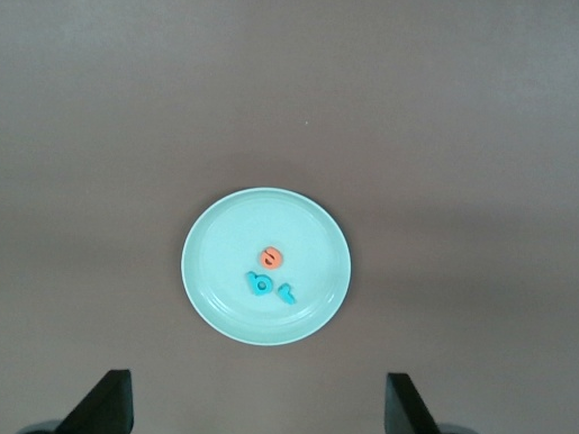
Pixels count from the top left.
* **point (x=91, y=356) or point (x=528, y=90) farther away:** Point (x=91, y=356)
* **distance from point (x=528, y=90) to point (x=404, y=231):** 20.5 centimetres
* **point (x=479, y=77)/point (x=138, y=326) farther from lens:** Point (x=138, y=326)
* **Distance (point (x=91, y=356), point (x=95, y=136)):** 29.3 centimetres
